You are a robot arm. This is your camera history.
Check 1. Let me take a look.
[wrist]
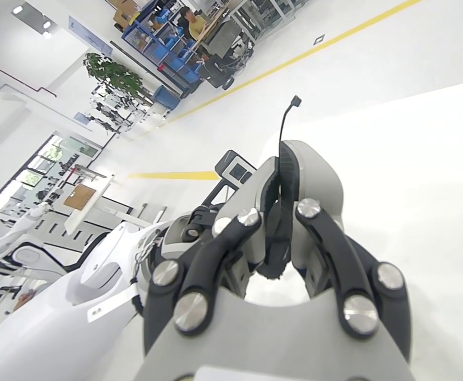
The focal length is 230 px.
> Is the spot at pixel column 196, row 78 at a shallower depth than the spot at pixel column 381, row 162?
No.
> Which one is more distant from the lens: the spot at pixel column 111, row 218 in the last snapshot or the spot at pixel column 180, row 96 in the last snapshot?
The spot at pixel column 180, row 96 in the last snapshot.
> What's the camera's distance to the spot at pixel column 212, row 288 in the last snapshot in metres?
About 0.07 m.
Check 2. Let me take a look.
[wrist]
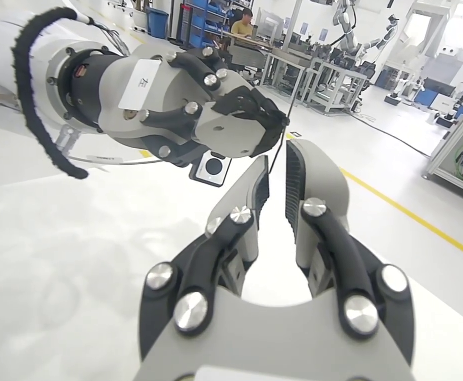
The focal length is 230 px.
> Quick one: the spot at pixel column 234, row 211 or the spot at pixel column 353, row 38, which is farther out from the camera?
The spot at pixel column 353, row 38.
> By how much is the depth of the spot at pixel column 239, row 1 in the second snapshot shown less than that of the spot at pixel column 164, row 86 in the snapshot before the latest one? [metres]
1.11 m.
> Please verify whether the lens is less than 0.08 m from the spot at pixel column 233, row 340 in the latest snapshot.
Yes.
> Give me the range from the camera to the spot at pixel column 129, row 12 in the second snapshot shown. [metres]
About 4.78 m.
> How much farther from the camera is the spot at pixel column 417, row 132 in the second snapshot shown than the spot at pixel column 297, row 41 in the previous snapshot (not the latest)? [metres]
1.31 m.
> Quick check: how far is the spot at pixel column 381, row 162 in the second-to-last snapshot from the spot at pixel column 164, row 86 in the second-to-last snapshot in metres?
About 5.68 m.
